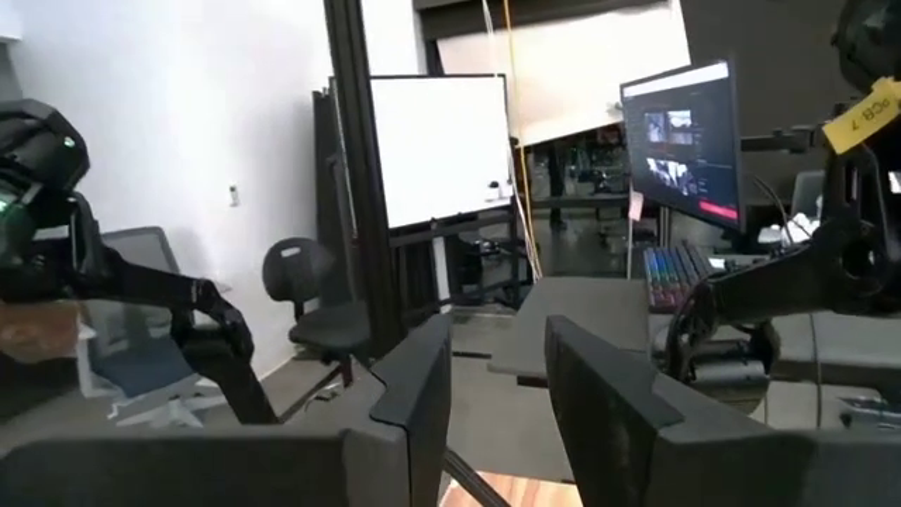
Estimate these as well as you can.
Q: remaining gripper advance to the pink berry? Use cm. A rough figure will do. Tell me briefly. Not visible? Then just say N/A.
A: N/A
